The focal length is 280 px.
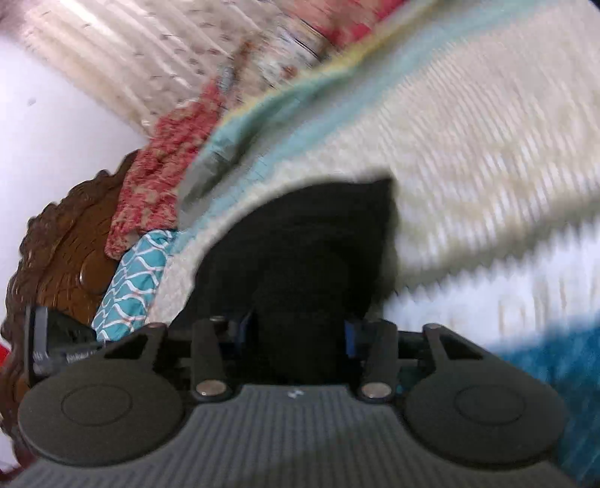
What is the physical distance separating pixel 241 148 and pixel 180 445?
2.652 ft

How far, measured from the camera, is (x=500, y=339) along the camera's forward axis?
0.112 m

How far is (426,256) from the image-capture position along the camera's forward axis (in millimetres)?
182

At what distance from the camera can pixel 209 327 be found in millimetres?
86

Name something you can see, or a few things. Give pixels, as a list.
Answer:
- pants (300,255)

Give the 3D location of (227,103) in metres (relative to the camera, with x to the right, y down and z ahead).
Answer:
(-0.240, -0.501, 0.899)

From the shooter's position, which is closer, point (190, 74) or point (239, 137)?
point (239, 137)

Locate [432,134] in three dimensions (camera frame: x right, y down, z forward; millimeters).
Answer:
(137, -107, 237)

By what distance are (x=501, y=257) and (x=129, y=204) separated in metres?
1.278

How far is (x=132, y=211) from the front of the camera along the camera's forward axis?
3.395ft

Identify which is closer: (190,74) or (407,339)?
(407,339)

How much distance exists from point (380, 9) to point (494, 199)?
0.582m

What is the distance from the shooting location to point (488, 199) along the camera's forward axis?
0.514ft

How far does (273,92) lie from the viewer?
2.044 feet

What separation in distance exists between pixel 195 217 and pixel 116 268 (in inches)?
19.59

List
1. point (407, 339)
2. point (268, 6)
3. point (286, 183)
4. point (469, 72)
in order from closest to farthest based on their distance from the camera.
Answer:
point (407, 339) < point (469, 72) < point (286, 183) < point (268, 6)

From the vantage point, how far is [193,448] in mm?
38

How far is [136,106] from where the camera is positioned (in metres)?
1.354
